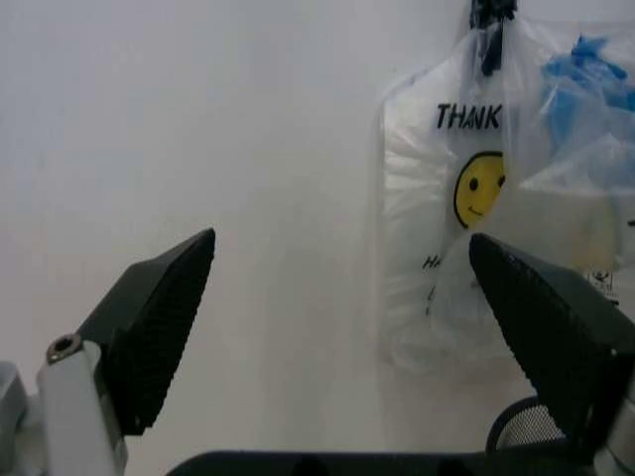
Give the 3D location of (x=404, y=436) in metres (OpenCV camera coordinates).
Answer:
(0.151, 0.252, 0.550)

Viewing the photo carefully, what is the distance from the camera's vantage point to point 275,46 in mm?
423

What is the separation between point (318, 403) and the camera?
1.717 ft

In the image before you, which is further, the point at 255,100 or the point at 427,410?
the point at 427,410

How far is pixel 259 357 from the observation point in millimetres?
501

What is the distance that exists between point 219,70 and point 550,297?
42.7 centimetres

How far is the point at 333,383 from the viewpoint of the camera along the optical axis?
51.9cm

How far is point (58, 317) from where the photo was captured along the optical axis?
0.462 m

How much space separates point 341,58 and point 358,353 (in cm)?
33.2

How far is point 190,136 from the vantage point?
43.3 centimetres

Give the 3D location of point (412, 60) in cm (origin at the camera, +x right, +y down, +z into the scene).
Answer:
(13.2, -18.6, 44.2)

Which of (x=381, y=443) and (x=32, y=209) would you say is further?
(x=381, y=443)

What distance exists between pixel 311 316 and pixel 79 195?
348mm

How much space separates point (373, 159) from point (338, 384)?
27.2cm

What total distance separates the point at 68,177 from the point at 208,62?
22.2 centimetres

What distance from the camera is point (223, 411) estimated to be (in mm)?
512

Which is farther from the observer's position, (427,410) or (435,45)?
(427,410)

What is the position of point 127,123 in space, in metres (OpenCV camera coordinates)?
(-0.250, -0.117, 0.423)

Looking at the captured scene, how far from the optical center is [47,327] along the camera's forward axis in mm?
464

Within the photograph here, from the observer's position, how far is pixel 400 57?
1.441ft

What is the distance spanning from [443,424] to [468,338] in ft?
0.463
